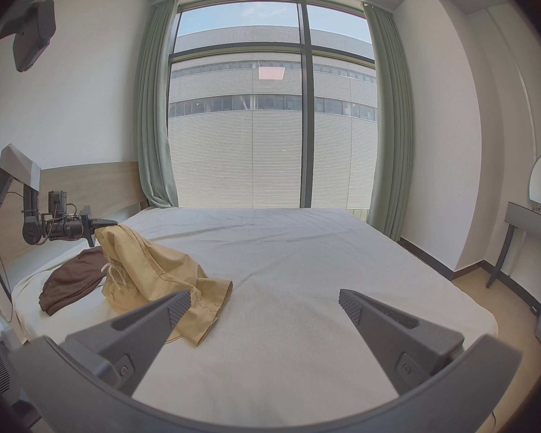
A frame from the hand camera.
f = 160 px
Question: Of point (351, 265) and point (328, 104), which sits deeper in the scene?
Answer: point (328, 104)

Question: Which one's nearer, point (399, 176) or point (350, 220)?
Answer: point (350, 220)

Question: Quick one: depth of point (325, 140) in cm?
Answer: 138

